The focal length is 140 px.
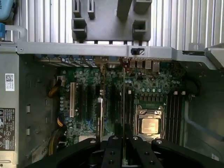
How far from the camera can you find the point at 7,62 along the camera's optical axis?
19.8 centimetres

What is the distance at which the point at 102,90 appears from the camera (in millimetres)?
283

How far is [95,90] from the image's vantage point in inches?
13.71

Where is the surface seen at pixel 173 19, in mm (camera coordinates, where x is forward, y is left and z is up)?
(369, -167, 180)

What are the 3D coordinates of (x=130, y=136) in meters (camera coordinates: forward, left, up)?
(0.115, -0.016, -0.042)

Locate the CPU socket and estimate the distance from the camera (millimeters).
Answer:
(151, 124), 350 millimeters

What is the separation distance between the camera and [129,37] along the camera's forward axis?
0.363 metres

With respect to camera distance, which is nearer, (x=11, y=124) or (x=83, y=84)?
(x=11, y=124)

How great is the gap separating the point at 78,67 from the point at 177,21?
0.958 ft

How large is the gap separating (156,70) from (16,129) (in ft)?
0.959

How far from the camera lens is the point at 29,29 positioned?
0.358 meters

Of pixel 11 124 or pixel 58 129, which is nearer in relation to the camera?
pixel 11 124

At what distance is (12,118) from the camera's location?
20.2cm

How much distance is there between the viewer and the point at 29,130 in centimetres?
23.1

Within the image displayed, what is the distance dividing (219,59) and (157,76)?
6.05 inches

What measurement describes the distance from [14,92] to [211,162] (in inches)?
9.32

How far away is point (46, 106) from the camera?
294 mm

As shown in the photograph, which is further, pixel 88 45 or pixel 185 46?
pixel 185 46
